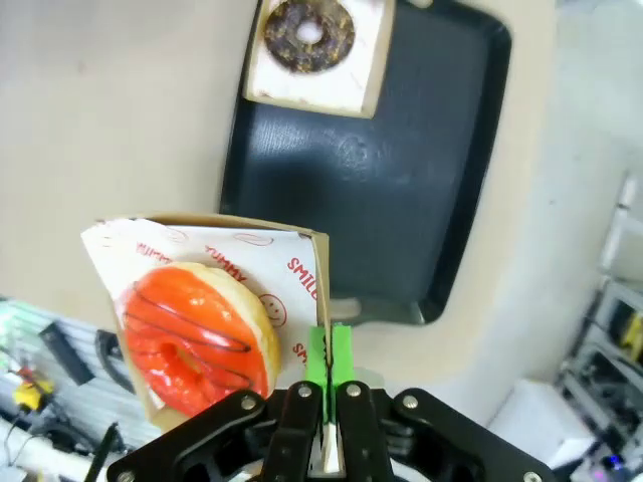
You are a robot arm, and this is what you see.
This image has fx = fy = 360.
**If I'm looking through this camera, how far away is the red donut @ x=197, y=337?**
14.4 cm

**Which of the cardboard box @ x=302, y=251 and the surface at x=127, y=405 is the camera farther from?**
the surface at x=127, y=405

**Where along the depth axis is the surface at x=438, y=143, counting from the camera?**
39.1 cm

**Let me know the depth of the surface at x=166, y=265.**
15.0 cm

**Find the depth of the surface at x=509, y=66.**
36.6 cm

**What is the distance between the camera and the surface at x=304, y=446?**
8.0 cm

